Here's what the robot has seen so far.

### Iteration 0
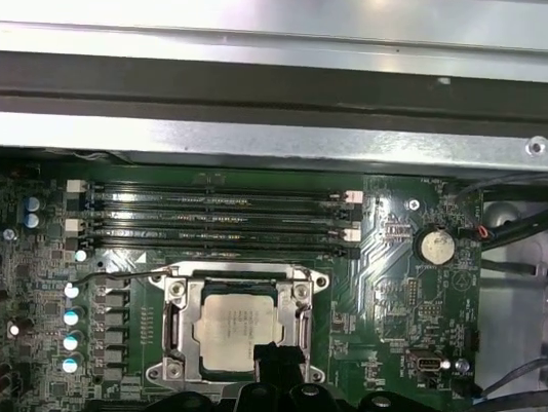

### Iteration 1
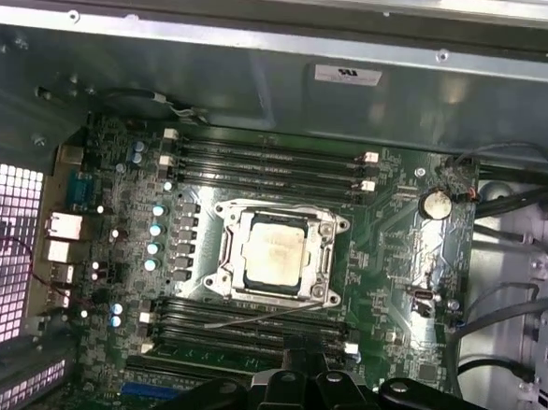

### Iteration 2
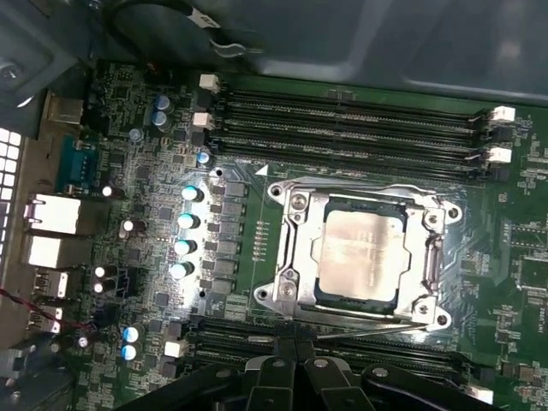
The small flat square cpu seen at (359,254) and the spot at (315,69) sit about 102 millimeters from each other.
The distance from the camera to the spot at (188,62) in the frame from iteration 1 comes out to 186 millimeters.
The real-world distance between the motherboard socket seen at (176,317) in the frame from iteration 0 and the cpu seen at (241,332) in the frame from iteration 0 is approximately 38 millimeters.
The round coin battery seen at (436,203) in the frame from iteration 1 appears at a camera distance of 271 millimeters.
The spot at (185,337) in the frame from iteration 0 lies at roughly 226 millimeters from the camera.
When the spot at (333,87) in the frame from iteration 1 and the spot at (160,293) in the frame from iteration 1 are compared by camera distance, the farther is the spot at (160,293) in the frame from iteration 1.
